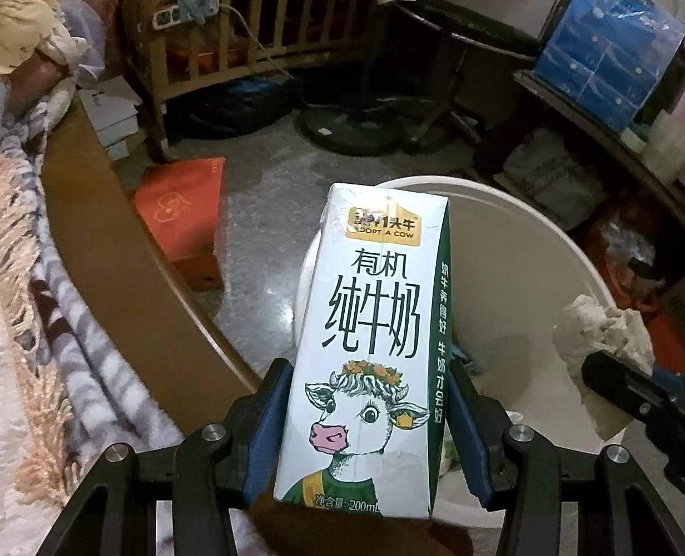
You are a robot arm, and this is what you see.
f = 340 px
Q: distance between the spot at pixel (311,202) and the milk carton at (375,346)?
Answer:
They're about 82.0 cm apart.
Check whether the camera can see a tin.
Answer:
No
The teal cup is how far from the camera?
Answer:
No teal cup in view, so I can't say.
